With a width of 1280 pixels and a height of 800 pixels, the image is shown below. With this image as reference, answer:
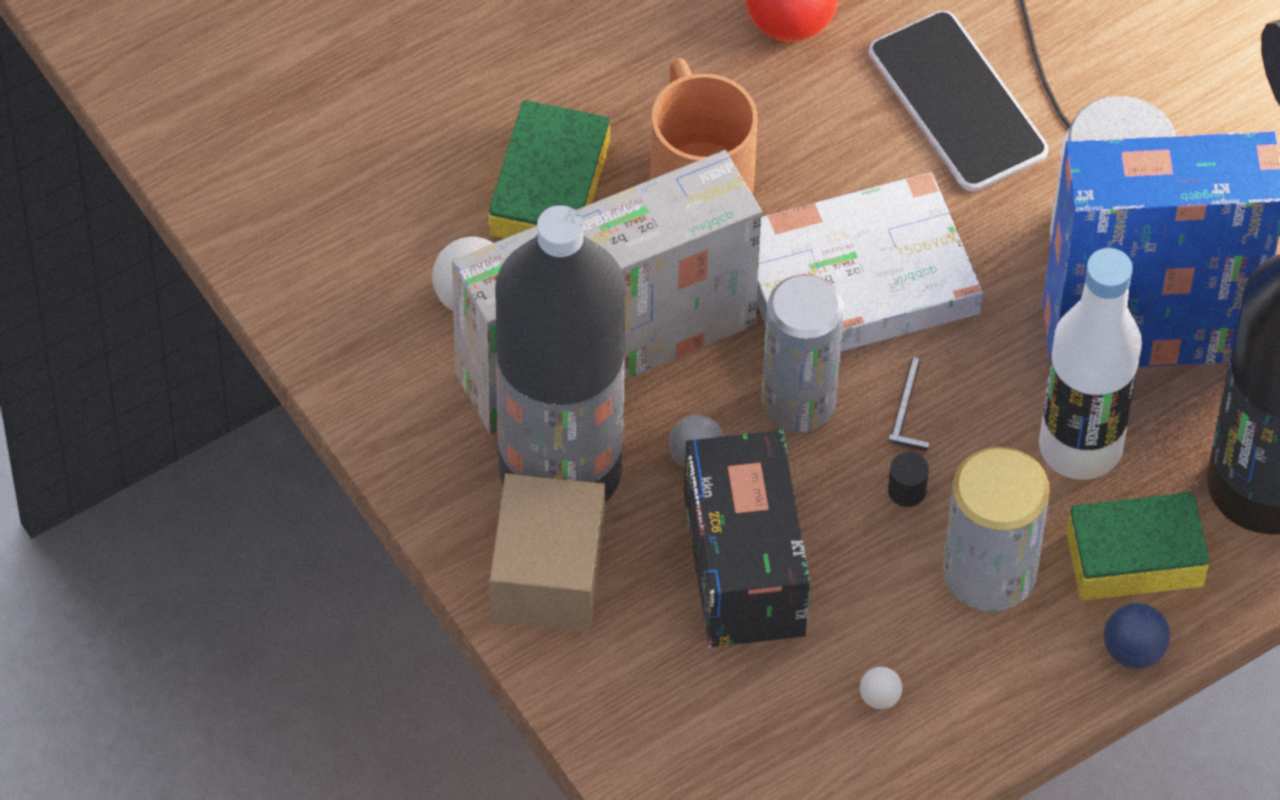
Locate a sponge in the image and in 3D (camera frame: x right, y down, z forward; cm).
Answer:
(1137, 546), at (34.6, 10.2, 368.6)

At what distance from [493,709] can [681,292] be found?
1060mm

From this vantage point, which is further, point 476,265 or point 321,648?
point 321,648

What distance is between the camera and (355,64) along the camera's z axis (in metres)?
3.94

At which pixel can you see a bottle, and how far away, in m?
(561, 356), 3.549 m

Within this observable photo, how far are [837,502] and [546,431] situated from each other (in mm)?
238

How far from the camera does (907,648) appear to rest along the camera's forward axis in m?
3.68

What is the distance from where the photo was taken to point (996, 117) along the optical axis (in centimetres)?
390.9

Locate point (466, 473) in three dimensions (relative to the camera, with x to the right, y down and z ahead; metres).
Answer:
(-0.123, 0.052, 3.753)

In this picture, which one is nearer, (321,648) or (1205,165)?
(1205,165)

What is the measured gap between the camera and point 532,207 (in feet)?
12.57

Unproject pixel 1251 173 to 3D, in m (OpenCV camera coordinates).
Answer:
(0.421, -0.156, 3.645)

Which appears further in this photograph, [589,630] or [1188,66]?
[1188,66]

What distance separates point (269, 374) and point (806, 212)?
0.41 meters

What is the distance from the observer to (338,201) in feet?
12.71

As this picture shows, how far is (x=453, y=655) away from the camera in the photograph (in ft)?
15.58

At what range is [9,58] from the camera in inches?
165.72

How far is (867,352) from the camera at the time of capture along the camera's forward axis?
3810mm

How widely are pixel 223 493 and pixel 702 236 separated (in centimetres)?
124.1
